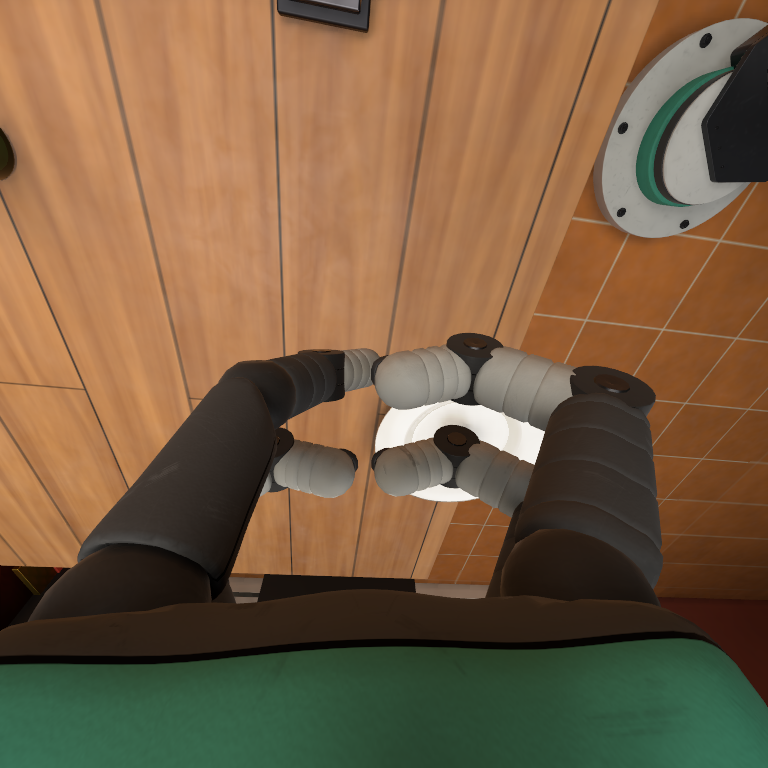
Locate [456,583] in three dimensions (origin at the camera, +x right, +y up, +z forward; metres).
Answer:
(0.504, -1.387, 2.287)

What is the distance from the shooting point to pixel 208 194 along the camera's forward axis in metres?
0.319

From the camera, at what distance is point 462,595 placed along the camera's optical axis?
2.231 metres

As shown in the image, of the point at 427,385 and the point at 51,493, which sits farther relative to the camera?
the point at 51,493

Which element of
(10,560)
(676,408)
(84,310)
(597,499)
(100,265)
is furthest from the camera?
(676,408)

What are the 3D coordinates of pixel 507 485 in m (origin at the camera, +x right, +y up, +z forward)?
(0.038, -0.031, 0.101)

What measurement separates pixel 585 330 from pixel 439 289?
1129 millimetres

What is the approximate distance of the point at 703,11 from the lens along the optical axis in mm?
797

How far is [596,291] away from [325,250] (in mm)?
1175

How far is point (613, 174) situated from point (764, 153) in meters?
0.324

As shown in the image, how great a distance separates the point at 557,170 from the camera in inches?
12.53

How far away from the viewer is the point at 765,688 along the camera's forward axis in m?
2.100

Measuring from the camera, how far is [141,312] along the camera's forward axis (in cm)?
38.1

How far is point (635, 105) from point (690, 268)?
1.946 ft

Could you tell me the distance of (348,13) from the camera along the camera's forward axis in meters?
0.251

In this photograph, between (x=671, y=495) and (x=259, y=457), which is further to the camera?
(x=671, y=495)

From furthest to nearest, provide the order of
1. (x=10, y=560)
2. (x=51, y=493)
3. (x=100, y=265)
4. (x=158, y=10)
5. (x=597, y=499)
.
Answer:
1. (x=10, y=560)
2. (x=51, y=493)
3. (x=100, y=265)
4. (x=158, y=10)
5. (x=597, y=499)

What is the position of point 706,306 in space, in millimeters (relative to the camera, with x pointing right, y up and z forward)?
(1195, 287, 1218)

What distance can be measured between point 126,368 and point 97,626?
49.3 centimetres

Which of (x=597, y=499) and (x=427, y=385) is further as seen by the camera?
(x=427, y=385)

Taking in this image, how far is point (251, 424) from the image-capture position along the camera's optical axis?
0.065 m

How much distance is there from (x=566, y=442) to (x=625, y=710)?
4.1 cm

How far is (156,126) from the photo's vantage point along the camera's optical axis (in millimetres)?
290
